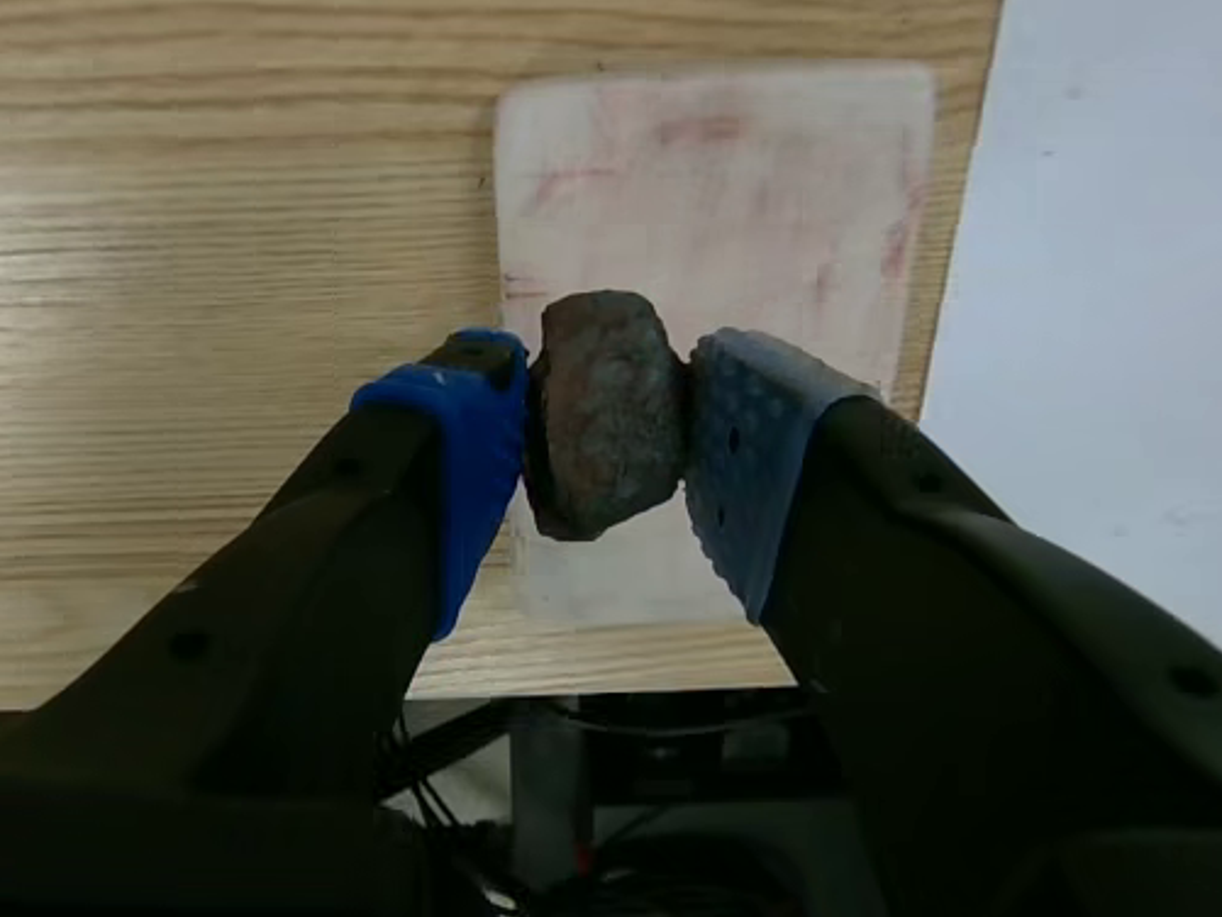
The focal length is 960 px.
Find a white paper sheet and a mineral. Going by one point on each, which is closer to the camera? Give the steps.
White paper sheet: pixel (1147, 123), depth ≈ 14.7 cm
Mineral: pixel (606, 396), depth ≈ 12.6 cm
Compare the depths: 12.6 < 14.7
Closer: mineral
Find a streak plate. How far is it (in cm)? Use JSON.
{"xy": [732, 208], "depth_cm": 13.9}
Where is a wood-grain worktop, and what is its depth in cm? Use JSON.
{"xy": [74, 71], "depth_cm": 13.9}
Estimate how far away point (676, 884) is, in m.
0.458
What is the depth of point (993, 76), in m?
0.142
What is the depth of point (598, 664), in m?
0.201
